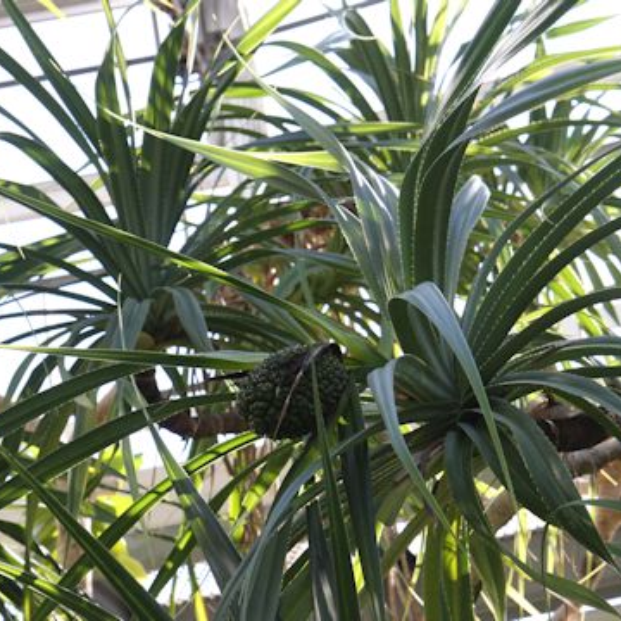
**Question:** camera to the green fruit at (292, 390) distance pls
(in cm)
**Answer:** 365.0

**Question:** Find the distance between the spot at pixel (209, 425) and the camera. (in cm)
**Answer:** 488.8

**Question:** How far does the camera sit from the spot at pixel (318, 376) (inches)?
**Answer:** 146.5

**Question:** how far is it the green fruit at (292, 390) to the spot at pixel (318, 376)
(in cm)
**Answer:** 8.6

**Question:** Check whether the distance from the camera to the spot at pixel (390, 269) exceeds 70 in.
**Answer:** Yes.

